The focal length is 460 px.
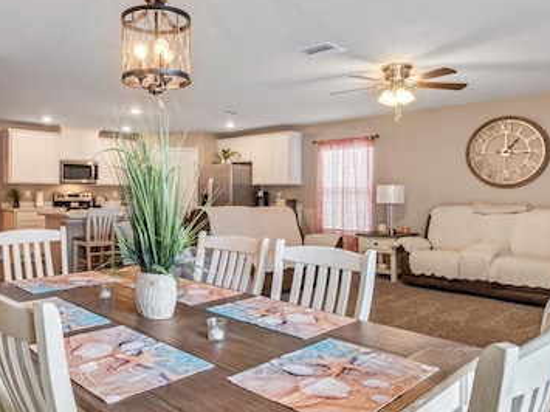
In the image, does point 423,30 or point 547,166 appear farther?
point 547,166

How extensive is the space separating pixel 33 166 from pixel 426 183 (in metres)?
5.71

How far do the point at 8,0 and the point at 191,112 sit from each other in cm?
376

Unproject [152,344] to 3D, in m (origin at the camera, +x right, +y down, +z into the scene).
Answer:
(-0.37, 0.41, 1.32)

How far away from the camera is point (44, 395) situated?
2.68 feet

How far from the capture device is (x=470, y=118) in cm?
633

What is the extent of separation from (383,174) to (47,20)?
520 centimetres

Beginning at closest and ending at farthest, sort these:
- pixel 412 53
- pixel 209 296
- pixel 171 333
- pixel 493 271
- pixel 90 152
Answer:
pixel 171 333 < pixel 209 296 < pixel 412 53 < pixel 493 271 < pixel 90 152

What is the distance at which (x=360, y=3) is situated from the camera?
3.00 m

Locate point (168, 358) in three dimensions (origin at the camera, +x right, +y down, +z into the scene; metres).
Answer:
(-0.29, 0.42, 1.22)

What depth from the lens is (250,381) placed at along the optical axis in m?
1.11

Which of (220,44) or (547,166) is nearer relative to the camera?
(220,44)

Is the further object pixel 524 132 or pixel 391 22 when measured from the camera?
pixel 524 132

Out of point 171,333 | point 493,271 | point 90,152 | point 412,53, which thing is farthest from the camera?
point 90,152

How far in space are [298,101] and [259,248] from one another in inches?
154

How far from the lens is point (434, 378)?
1188 millimetres

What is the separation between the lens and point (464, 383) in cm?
131

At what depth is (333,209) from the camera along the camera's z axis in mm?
7575

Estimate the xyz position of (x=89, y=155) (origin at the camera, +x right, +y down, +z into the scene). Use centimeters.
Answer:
(-314, -85, 746)

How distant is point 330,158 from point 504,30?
4.08 metres

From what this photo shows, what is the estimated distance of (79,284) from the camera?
205 cm

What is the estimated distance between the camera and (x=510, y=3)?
10.3 ft

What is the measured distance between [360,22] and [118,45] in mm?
1768
